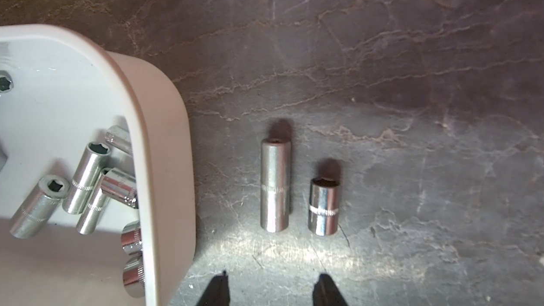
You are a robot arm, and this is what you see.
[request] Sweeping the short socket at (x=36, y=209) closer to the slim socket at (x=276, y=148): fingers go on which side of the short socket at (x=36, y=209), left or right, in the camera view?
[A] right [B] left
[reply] [B] left
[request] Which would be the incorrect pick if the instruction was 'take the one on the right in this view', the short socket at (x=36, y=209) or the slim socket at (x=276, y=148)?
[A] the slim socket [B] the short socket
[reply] [B] the short socket
